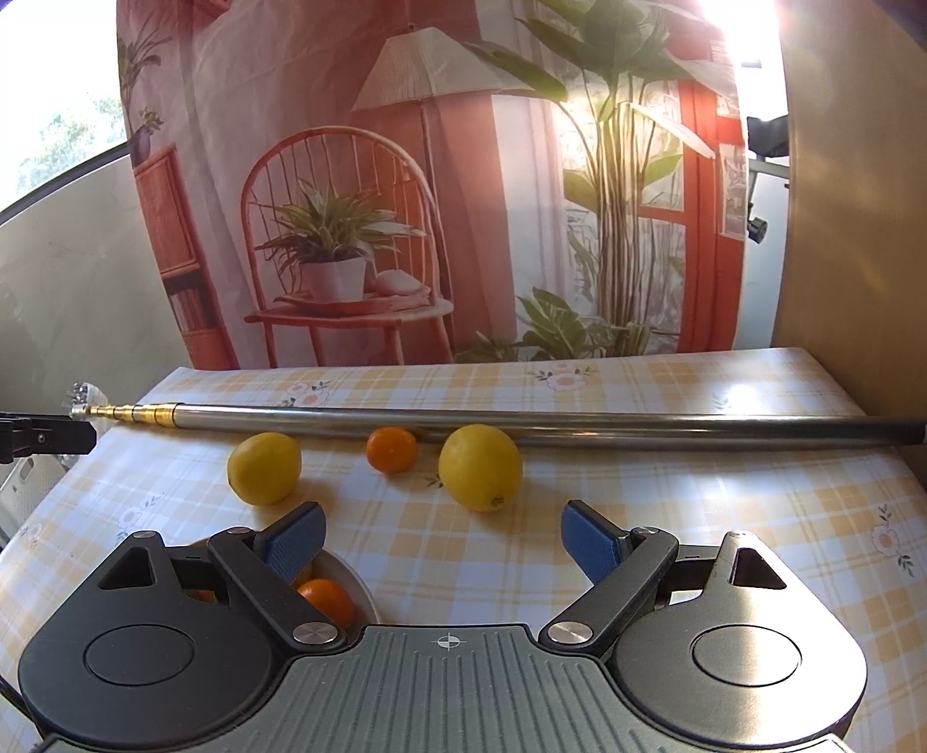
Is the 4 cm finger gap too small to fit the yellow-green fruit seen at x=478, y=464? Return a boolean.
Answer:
True
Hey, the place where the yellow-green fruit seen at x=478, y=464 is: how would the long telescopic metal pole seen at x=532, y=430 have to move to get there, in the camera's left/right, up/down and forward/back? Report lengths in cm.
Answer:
Left: 4.6 cm; down: 1.7 cm; back: 5.9 cm
